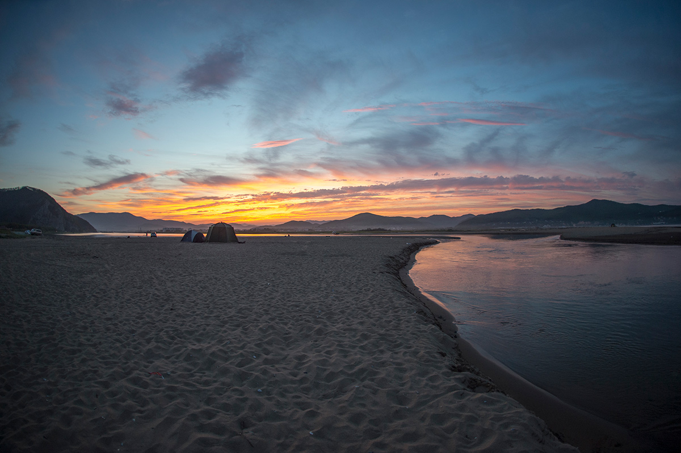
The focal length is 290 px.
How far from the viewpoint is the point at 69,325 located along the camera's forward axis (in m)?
6.54

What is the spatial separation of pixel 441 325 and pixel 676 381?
14.1 ft

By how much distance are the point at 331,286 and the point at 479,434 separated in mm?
7927

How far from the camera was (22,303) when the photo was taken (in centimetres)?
816

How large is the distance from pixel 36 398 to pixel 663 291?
1953cm

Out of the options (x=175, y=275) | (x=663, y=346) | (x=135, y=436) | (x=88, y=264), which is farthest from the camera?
(x=88, y=264)

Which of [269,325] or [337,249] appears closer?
[269,325]

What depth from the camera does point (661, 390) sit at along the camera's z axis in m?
4.92

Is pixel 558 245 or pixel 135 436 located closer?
pixel 135 436

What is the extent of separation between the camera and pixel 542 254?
28109 mm

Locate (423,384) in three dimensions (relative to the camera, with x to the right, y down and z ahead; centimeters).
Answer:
(126, 241, 435)

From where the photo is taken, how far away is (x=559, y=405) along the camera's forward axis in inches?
178

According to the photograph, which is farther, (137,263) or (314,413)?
(137,263)

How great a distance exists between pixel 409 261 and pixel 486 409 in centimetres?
2001

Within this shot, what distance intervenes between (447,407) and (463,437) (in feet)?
1.68

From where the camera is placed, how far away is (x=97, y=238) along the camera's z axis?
2055 inches

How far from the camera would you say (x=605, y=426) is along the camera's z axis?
13.2ft

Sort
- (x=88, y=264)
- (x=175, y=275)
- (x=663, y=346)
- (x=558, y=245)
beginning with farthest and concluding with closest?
1. (x=558, y=245)
2. (x=88, y=264)
3. (x=175, y=275)
4. (x=663, y=346)

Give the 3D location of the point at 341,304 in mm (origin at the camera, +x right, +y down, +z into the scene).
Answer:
(43, 2352, 8641)

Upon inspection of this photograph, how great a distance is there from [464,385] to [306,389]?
2439 mm

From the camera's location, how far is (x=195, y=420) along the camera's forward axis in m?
3.51

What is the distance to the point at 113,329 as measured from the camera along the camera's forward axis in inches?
251

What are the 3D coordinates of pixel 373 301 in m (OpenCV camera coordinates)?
(1.01, 2.35, 8.88)
